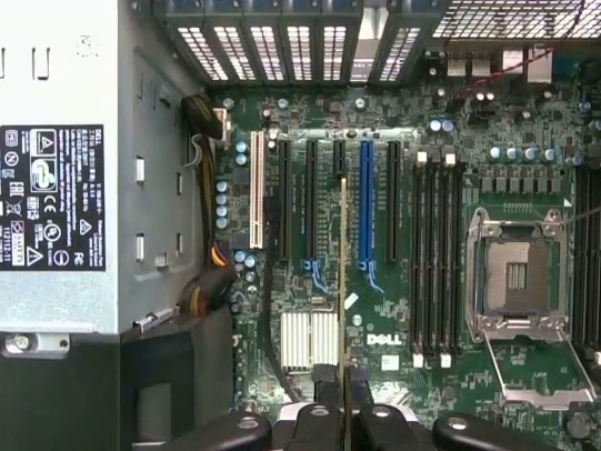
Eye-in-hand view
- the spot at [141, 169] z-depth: 21.9 cm.
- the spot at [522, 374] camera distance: 32.5 cm.
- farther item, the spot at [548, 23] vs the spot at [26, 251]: The spot at [548, 23].
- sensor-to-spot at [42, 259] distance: 19.5 cm.
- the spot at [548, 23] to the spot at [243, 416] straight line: 29.3 cm.
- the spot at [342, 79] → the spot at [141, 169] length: 16.9 cm.
